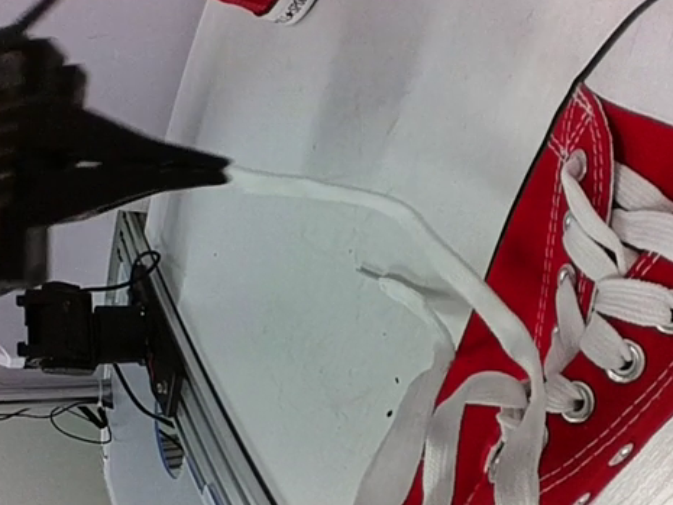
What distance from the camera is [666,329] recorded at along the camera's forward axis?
9.3 cm

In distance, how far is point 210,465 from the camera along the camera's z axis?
39.4 cm

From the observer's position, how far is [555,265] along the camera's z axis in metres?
0.137

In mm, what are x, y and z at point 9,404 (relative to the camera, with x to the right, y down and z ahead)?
(-528, 230, 657)

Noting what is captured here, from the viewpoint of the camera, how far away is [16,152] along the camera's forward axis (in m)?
0.153

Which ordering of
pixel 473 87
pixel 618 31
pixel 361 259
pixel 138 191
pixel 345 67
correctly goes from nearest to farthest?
1. pixel 618 31
2. pixel 138 191
3. pixel 473 87
4. pixel 361 259
5. pixel 345 67

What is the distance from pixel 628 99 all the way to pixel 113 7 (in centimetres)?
55.4

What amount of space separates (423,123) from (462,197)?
0.150 feet

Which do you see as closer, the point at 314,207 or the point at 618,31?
the point at 618,31

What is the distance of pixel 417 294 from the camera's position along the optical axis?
0.227m

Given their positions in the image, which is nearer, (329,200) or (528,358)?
(528,358)

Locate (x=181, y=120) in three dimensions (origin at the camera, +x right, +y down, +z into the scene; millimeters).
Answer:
(-176, -151, 539)

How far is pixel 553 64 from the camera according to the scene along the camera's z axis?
0.570 feet

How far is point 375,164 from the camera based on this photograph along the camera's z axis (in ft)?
0.842

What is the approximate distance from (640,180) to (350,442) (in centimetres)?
20.5

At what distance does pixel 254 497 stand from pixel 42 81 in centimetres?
29.7

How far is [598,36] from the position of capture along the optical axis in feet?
0.516

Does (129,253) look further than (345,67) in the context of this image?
Yes

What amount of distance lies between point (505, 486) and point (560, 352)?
0.039 m

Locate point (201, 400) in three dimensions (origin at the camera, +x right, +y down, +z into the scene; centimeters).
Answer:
(-11.8, 12.6, 41.0)

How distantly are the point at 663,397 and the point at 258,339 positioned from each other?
0.288 metres

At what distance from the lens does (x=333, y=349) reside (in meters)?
0.276

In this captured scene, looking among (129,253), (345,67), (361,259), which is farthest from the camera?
(129,253)
